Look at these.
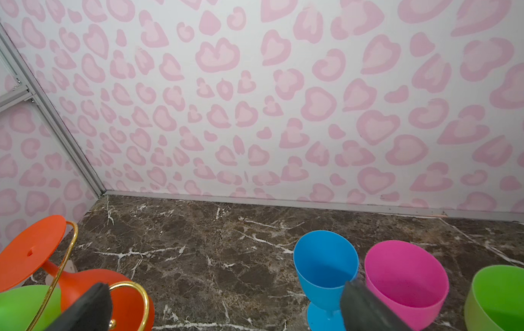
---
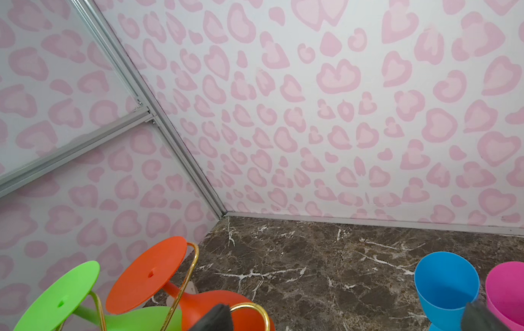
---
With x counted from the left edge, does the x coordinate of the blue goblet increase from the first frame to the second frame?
yes
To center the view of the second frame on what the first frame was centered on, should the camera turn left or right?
right
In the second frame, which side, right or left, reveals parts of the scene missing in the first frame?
left
